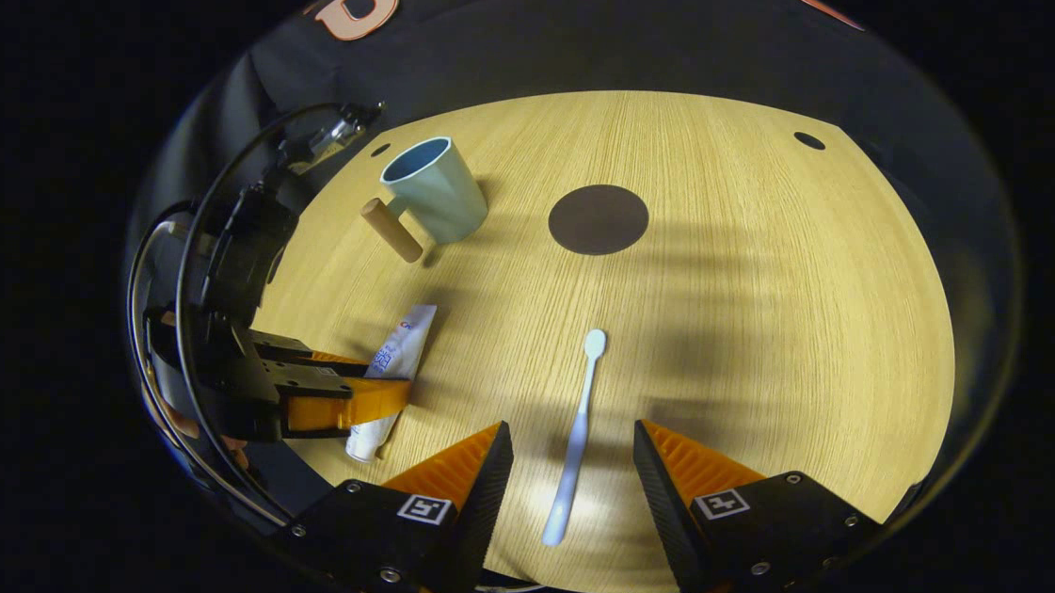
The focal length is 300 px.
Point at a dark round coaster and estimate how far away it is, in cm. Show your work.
Pixel: (601, 214)
Edge pixels: (549, 219), (647, 219)
Span in pixels = 647 - 549 = 98 px
Actual span ≈ 8.6 cm
Depth = focal length * actual span / span in pixels = 300 * 8.6 / 98 = 26.3 cm
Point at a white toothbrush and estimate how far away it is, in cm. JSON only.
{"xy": [593, 345], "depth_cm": 19.1}
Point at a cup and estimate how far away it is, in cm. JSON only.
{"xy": [425, 174], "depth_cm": 19.8}
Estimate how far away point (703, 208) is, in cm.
23.5
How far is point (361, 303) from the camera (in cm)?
25.7
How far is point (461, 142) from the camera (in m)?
0.387
